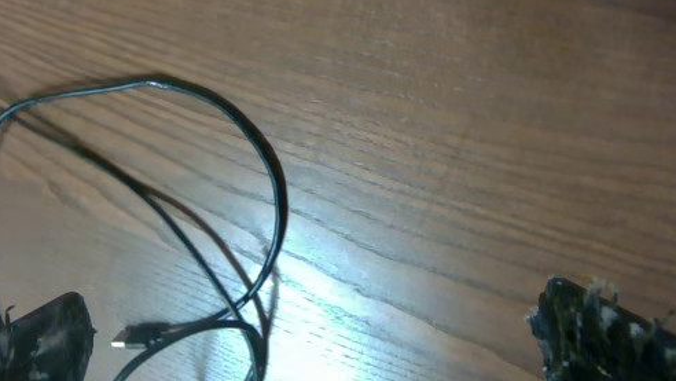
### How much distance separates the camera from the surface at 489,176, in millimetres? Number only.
228

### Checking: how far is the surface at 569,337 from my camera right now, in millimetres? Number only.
84

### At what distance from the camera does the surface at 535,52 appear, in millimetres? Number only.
212

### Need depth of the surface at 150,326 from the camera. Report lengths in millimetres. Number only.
297

